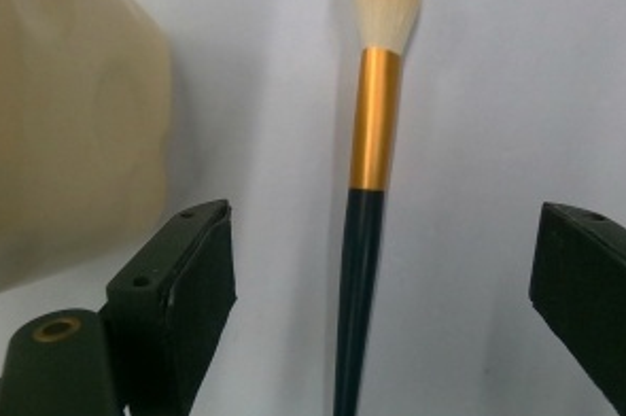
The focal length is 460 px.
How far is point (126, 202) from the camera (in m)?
0.124
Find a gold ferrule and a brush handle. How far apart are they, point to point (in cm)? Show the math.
Gold ferrule: pixel (378, 66), depth ≈ 15.0 cm
Brush handle: pixel (363, 200), depth ≈ 15.4 cm
Gap across the image ≈ 4.4 cm
Depth gap = 15.4 − 15.0 = 0.4 cm
Total distance = √(gap across the image² + depth gap²) = √(4.4² + 0.4²) = 4.4 cm
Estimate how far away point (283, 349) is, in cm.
17.2
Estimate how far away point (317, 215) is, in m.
0.167
